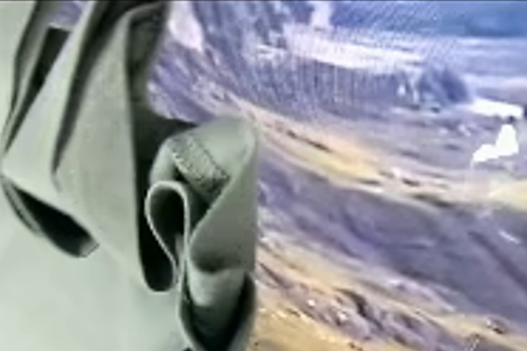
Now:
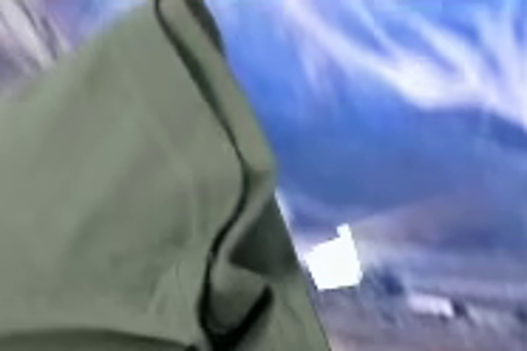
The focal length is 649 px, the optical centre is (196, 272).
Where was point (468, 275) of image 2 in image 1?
[505, 68]
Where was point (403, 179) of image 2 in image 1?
out of view
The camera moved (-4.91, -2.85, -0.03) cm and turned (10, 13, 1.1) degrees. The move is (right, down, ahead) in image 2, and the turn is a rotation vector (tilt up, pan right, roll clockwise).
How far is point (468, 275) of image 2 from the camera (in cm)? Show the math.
Match in image 1: (505, 68)
Lens distortion: small
Without the rotation = (505, 68) rotated by (-10, -13, -1.1) degrees = (329, 194)
Parallax in x = 329 − 468 = -139 px
Pixels from centre = 329 − 196 = 133 px
Depth = (focal length × move right − pixels from centre × move ahead) / parallax = (649 × (-4.91) − 133 × (-0.03)) / (-139) = (-3186.59 − (-3.99)) / (-139) = -3182.6 / (-139) = 22.9 cm
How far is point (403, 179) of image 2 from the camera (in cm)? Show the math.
Match in image 1: out of view, so can't triangulate
Estimated depth ≈ 22.8 cm
